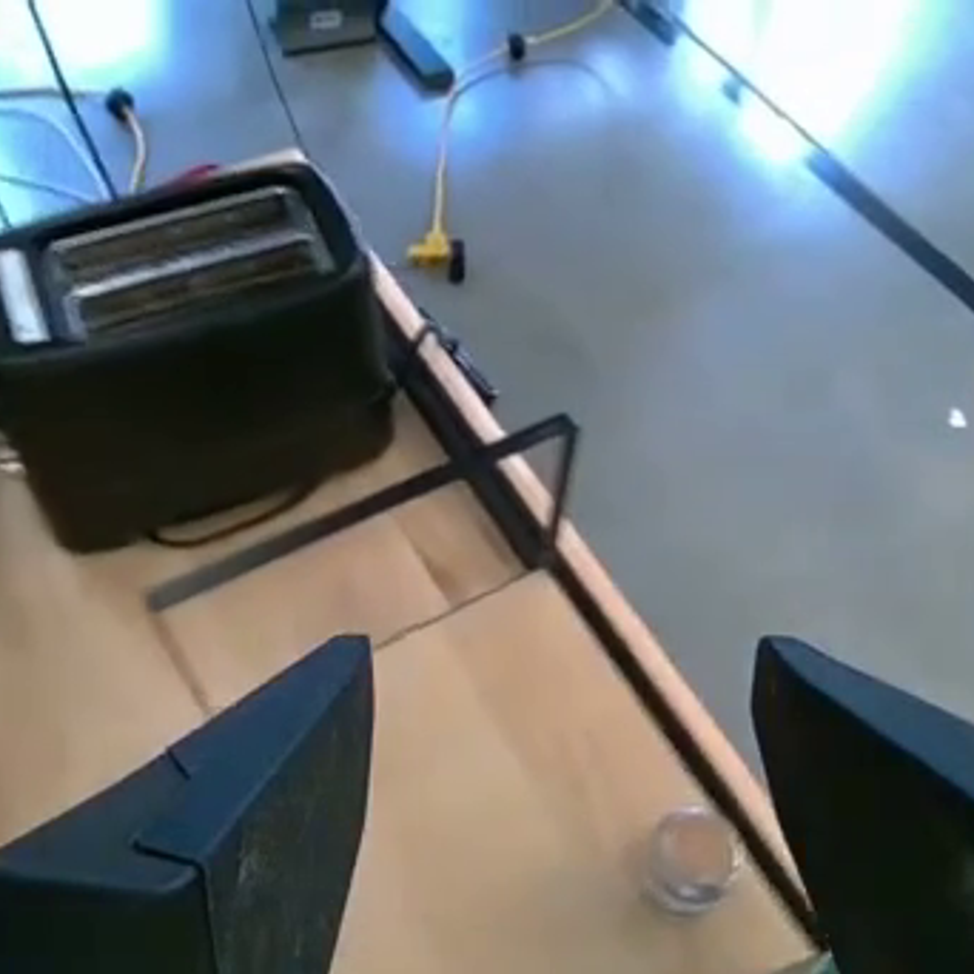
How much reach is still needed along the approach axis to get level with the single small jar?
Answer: 0.237 metres
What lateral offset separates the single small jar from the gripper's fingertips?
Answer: right: 0.083 metres
